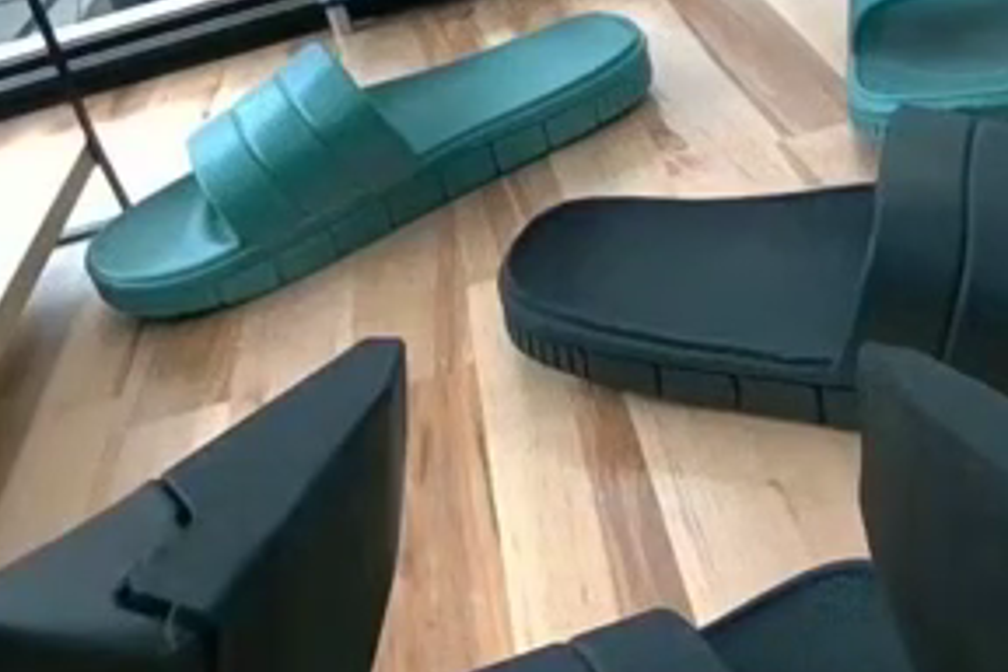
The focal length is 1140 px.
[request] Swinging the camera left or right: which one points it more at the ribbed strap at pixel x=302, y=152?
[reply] Left
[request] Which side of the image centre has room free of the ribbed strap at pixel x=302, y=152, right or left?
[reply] Right
